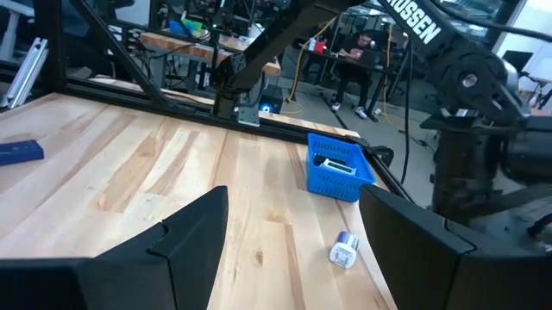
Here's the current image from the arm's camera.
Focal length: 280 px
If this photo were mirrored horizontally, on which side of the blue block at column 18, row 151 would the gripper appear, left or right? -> left
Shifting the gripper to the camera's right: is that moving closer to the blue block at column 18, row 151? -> no
